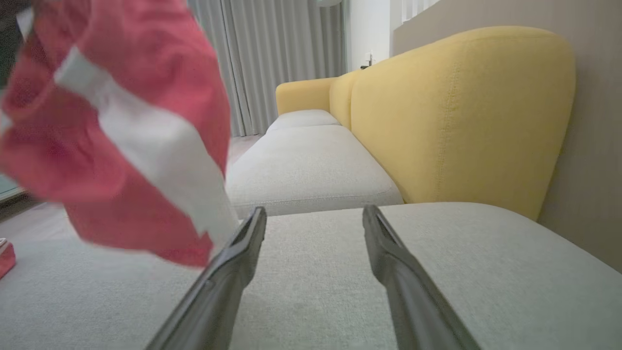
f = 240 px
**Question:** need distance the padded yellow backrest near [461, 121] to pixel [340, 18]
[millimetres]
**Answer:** 3418 millimetres

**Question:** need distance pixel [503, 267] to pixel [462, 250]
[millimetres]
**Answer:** 45 millimetres

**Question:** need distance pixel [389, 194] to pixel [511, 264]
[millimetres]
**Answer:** 352 millimetres

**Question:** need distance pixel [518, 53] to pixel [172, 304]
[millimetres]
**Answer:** 708 millimetres

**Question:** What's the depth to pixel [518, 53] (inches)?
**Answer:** 17.7 inches

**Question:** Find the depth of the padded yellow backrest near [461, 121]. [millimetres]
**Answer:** 495 millimetres

